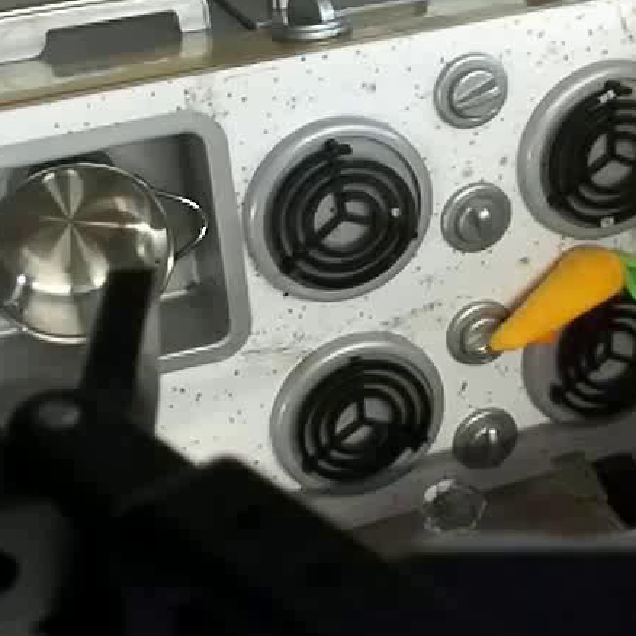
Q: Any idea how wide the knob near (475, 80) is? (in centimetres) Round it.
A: ~5 centimetres
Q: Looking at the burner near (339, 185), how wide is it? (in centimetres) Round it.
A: ~13 centimetres
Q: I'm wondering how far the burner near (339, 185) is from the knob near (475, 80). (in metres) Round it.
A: ~0.12 metres
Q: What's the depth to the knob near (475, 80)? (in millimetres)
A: ~750 millimetres
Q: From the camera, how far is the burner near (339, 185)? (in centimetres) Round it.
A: ~75 centimetres
